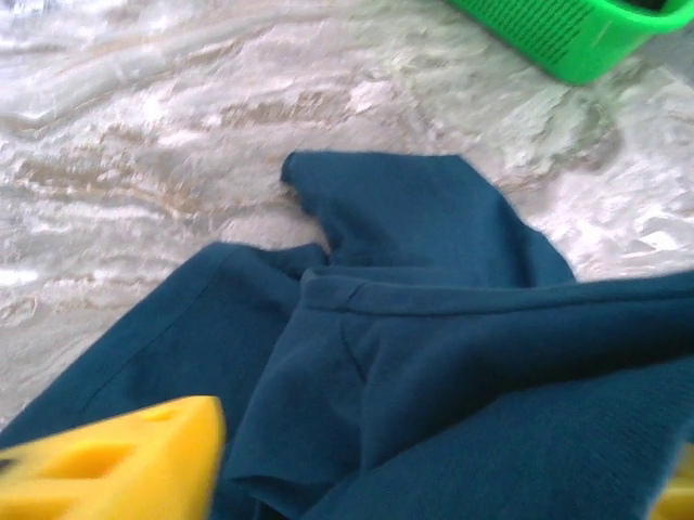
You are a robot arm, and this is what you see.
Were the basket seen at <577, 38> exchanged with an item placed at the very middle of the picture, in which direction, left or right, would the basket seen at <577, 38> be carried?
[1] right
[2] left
2
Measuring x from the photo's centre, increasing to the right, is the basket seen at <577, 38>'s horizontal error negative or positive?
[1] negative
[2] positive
2
